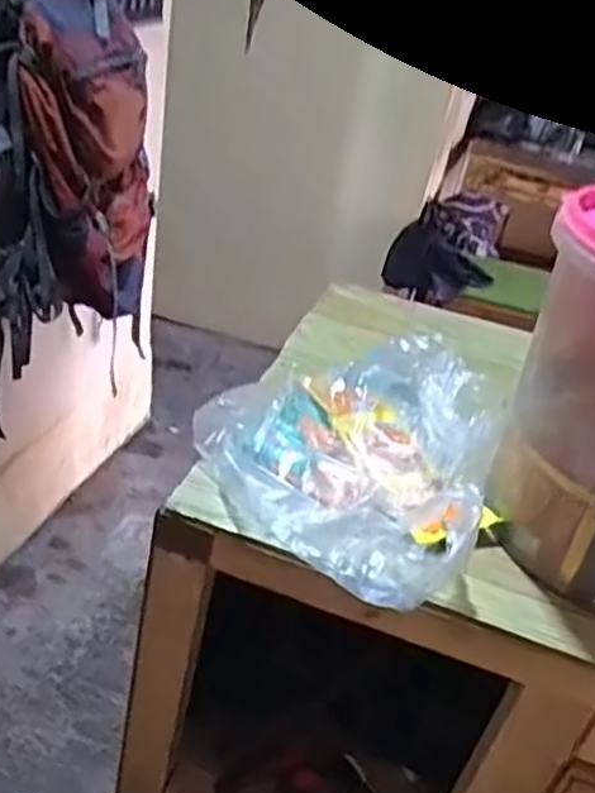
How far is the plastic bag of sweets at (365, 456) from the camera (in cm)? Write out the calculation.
Edges: (193, 445), (494, 445)
Physical size ≈ 23.5 cm
Apparent size = 494 - 193 = 301 px
Focal length ≈ 820 px
Depth = focal length * physical size / apparent size = 820 * 23.5 / 301 = 64.0 cm
